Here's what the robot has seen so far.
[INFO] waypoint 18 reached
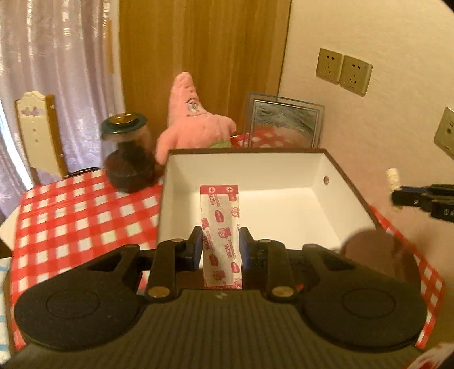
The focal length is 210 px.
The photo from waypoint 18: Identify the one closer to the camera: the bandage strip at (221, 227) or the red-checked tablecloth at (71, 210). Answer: The bandage strip
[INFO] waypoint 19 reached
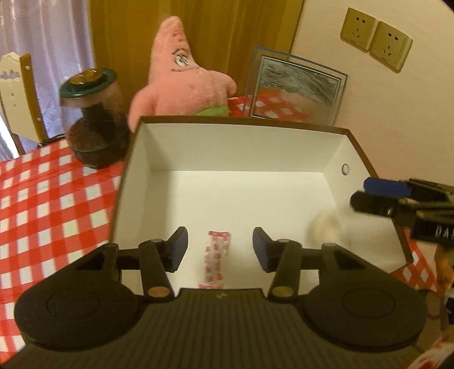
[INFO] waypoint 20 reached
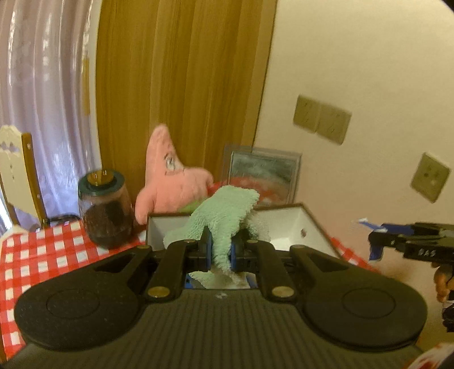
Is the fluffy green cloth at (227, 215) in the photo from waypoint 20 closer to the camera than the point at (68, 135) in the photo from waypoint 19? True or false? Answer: True
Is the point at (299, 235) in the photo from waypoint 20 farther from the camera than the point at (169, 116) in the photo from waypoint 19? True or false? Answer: True
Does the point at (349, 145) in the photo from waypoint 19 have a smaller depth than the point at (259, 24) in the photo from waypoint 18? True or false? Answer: True
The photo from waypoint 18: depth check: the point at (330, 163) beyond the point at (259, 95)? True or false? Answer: False
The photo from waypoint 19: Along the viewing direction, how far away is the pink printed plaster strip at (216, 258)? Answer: 0.279 meters
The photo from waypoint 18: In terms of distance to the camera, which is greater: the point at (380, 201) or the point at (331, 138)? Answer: The point at (331, 138)
